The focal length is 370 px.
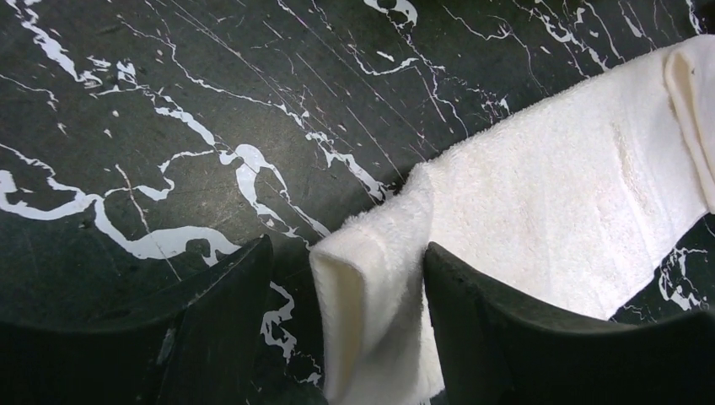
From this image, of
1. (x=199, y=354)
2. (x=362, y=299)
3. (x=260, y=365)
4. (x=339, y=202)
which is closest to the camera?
(x=199, y=354)

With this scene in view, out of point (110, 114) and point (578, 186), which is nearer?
point (110, 114)

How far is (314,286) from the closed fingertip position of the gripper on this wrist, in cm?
2.9

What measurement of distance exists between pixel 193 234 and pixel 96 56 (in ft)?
0.254

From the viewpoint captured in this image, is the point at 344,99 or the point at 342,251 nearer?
the point at 342,251

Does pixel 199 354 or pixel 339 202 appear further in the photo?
pixel 339 202

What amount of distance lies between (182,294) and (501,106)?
21.8 centimetres

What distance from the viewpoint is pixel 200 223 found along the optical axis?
0.148 m

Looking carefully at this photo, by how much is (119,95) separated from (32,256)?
0.066 metres

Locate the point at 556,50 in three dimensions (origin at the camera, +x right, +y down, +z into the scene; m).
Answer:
(0.152, -0.115, 0.267)

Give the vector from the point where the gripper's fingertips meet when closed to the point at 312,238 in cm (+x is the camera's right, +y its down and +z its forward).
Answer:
(-1.6, -0.4, 1.9)

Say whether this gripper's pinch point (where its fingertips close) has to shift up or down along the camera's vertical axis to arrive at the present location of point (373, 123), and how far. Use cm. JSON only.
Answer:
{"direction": "up", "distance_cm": 6.2}

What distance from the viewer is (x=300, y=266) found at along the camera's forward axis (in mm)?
164

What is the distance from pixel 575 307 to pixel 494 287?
0.590 ft

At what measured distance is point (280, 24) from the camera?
0.174 m

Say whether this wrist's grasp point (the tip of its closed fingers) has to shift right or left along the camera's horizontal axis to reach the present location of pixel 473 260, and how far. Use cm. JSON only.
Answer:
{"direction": "right", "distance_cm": 6.9}

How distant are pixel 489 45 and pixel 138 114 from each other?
20.9 cm

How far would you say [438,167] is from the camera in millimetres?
195

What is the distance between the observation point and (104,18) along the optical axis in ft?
0.464

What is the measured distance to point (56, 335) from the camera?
0.130 ft

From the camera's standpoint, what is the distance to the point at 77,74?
0.444ft

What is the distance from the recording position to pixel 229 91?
16.0 cm

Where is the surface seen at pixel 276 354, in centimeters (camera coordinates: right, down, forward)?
(-3.2, 6.4, 15.5)

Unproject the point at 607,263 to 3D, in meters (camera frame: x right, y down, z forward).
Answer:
(0.179, 0.040, 0.252)

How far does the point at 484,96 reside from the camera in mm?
228

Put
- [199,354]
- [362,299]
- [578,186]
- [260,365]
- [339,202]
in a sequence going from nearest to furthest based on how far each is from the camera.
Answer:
1. [199,354]
2. [260,365]
3. [362,299]
4. [339,202]
5. [578,186]

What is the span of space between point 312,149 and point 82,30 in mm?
100
